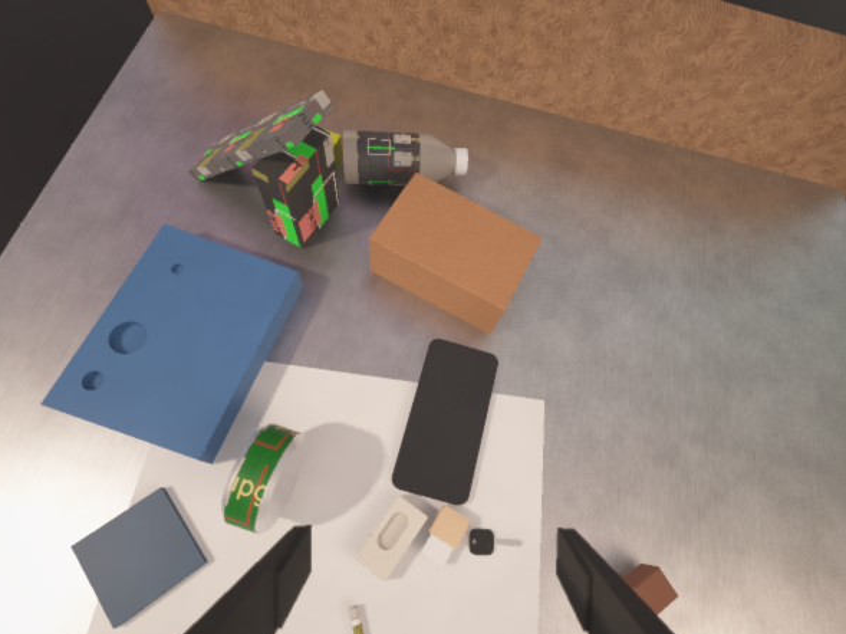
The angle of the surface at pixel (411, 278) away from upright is 0 degrees.
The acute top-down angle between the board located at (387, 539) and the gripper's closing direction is 55 degrees.
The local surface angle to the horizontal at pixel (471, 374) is 0 degrees.
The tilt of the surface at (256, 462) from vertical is 80 degrees.
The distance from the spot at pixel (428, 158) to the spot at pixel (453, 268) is 148 millimeters.
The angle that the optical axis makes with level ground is 66 degrees.
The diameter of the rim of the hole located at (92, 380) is 18 millimeters.
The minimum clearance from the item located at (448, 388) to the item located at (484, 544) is 24 millimeters.
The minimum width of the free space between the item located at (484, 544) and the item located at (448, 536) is 5 millimeters.
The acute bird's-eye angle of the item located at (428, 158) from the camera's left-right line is 3 degrees.
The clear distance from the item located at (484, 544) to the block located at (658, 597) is 97 millimeters.
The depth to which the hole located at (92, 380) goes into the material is 7 millimeters.
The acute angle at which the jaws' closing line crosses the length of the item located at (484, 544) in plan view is 2 degrees.
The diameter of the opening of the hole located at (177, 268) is 12 millimeters.
